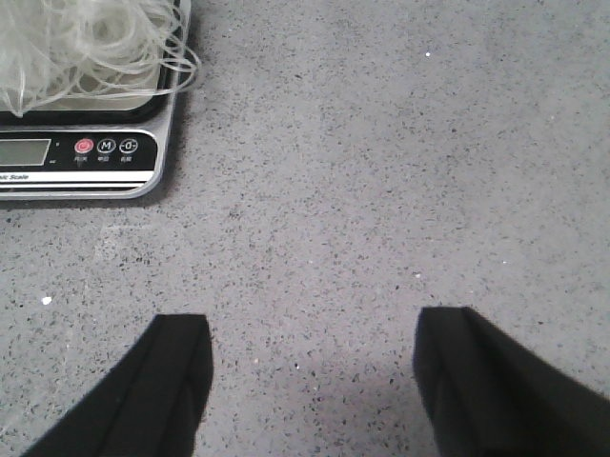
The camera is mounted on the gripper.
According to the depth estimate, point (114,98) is thirty-two centimetres from the camera.
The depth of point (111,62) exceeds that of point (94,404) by twenty-six centimetres.
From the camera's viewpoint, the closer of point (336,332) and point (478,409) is point (478,409).
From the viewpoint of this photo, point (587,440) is six centimetres away.
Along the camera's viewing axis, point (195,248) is thirty centimetres out.
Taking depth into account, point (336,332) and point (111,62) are twenty-four centimetres apart.
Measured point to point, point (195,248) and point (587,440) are twenty-six centimetres apart.
